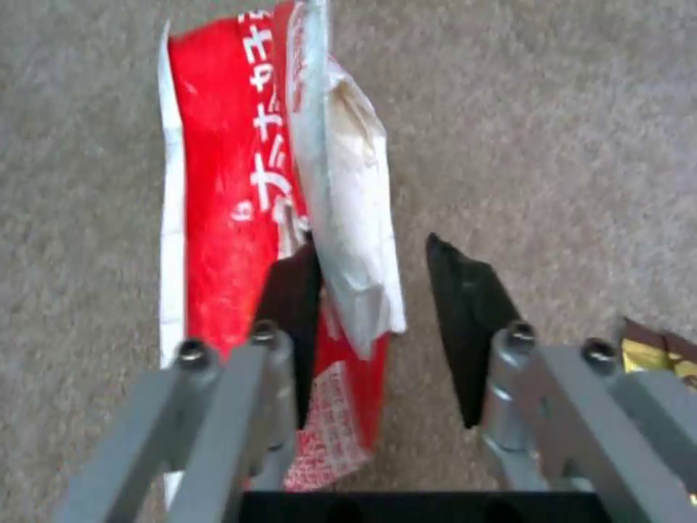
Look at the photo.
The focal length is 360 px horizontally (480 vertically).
Question: Depth check: which is nearer the camera, the spot at pixel column 530, row 79 or the spot at pixel column 267, row 222?
Answer: the spot at pixel column 267, row 222

Question: Is the spot at pixel column 14, row 193 nearer the camera than the spot at pixel column 650, row 181, or is it the reverse?
Answer: the spot at pixel column 14, row 193

Question: What depth would a depth sensor at the camera report for the snack packet @ column 239, row 218? Answer in cm.
Answer: about 15.2 cm

Question: depth of the spot at pixel column 22, row 265
Answer in cm.
Answer: about 14.4 cm

Question: 8 cm — is the spot at pixel column 142, row 82 closer than that to the camera? (yes/no)
Answer: no

Question: Less than 9 cm between the lens and the spot at pixel column 678, row 340? (yes/no)
Answer: no

